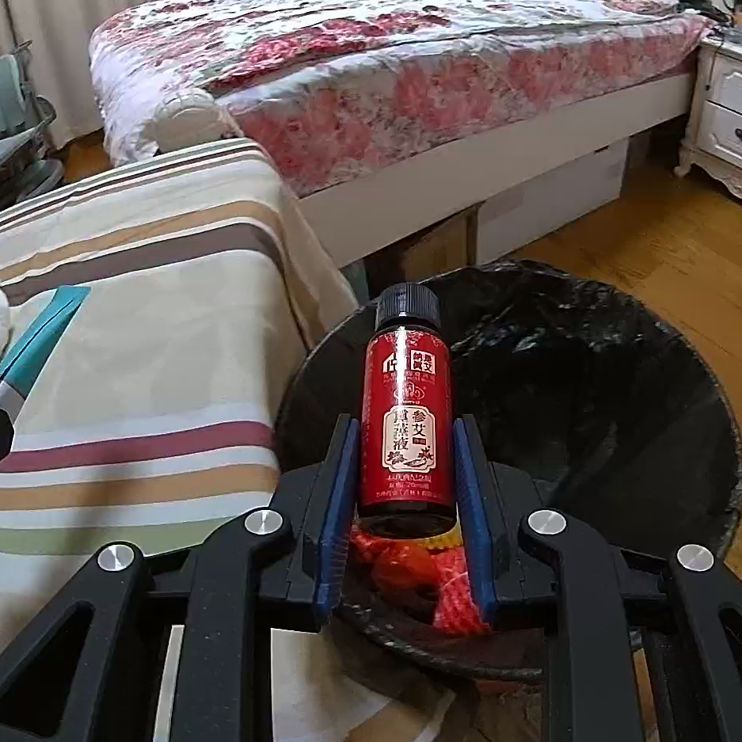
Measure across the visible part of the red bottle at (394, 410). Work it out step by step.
Actual span ~ 2.2 cm
Endpoints: (362, 412), (451, 408)
Span in the image = sqrt((451 - 362)**2 + (412 - 408)**2) = 89 px
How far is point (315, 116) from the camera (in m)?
0.679
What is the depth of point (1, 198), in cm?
178.9
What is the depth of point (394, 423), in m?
0.112
